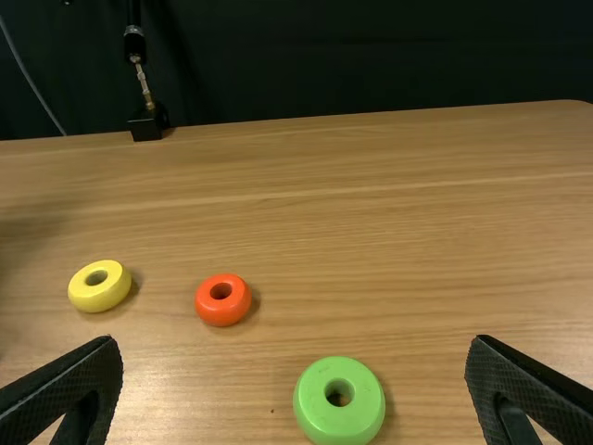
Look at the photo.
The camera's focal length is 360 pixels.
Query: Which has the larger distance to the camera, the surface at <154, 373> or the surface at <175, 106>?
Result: The surface at <175, 106> is further.
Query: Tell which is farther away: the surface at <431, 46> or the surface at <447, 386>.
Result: The surface at <431, 46> is deeper.
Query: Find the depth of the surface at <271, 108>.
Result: 27.1 in, roughly.
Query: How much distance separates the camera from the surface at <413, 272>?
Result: Depth: 12.1 in.
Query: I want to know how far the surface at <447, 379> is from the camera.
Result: About 9.1 in from the camera.
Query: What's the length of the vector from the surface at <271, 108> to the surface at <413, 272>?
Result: Roughly 19.0 in.
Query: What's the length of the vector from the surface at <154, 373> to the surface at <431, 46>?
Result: Approximately 25.1 in.
